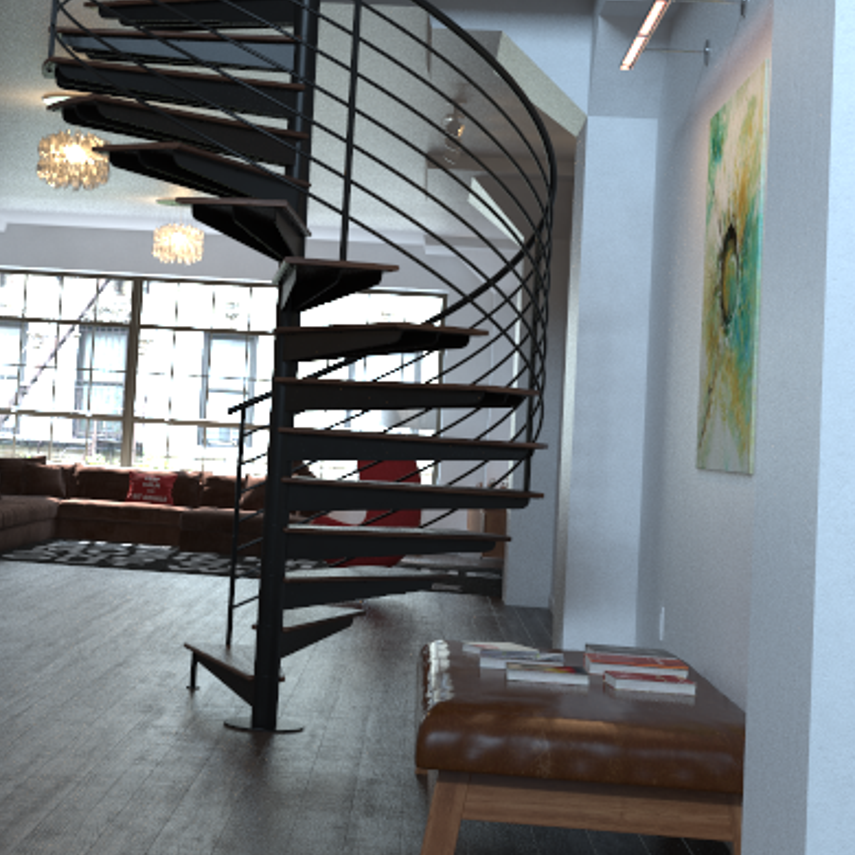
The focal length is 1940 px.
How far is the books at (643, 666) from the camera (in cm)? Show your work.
Opposite edges: (584, 662), (688, 667)
Physical size ~ 31.0 cm
Size in the image = sqrt((688 - 584)**2 + (667 - 662)**2) = 104 px
Distance = focal length * physical size / size in the image = 1940 * 31.0 / 104 = 578.3 cm
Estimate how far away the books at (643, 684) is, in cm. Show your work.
Opposite edges: (603, 682), (696, 693)
Physical size ~ 25.9 cm
Size in the image = sqrt((696 - 603)**2 + (693 - 682)**2) = 94 px
Distance = focal length * physical size / size in the image = 1940 * 25.9 / 94 = 534.5 cm
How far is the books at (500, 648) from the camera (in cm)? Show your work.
Opposite edges: (461, 646), (539, 651)
Physical size ~ 24.3 cm
Size in the image = sqrt((539 - 461)**2 + (651 - 646)**2) = 78 px
Distance = focal length * physical size / size in the image = 1940 * 24.3 / 78 = 604.4 cm
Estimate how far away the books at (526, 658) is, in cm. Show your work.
Opposite edges: (479, 656), (563, 658)
Physical size ~ 24.8 cm
Size in the image = sqrt((563 - 479)**2 + (658 - 656)**2) = 84 px
Distance = focal length * physical size / size in the image = 1940 * 24.8 / 84 = 572.8 cm
